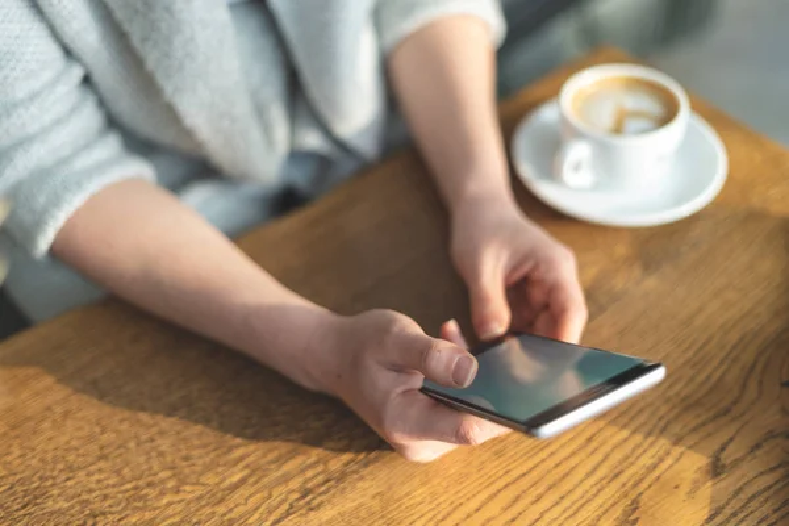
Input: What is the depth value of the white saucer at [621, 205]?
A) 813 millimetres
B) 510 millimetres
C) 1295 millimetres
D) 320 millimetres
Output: A) 813 millimetres
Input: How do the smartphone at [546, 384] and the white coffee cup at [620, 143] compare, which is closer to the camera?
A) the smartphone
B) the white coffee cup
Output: A) the smartphone
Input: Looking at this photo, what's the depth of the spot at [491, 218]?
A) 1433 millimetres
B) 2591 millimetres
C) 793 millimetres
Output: C) 793 millimetres
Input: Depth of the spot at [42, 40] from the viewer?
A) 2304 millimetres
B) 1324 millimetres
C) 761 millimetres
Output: C) 761 millimetres
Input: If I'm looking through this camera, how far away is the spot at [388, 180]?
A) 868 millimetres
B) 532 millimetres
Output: A) 868 millimetres
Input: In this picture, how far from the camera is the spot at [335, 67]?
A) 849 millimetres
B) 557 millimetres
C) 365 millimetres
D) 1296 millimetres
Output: A) 849 millimetres
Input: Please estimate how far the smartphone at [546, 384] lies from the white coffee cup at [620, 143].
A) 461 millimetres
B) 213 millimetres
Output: B) 213 millimetres
